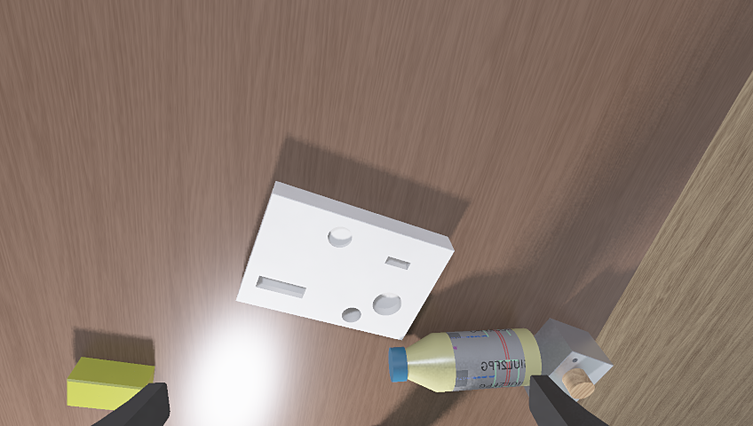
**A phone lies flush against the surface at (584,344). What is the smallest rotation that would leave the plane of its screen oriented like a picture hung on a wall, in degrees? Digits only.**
0

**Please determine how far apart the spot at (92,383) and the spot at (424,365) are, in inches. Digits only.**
11.1

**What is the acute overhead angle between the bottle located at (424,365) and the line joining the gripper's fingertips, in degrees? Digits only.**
3

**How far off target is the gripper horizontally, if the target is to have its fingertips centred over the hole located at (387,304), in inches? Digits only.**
5.2

